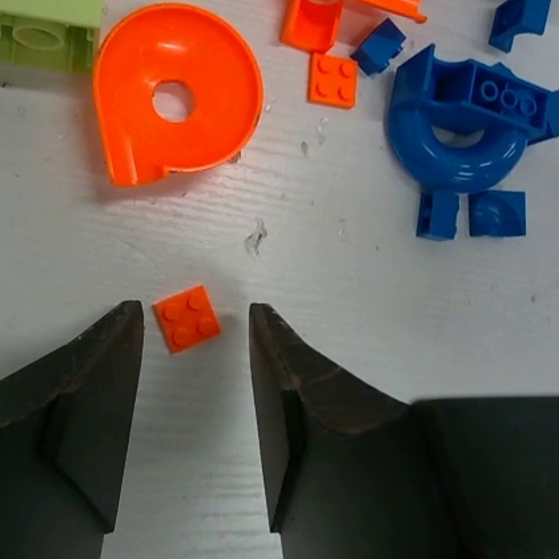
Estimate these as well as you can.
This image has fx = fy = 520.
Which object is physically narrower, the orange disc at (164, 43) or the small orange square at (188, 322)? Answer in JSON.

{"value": "small orange square"}

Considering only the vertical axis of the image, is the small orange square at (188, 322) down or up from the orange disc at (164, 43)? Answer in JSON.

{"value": "down"}

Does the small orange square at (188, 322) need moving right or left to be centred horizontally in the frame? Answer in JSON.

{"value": "right"}

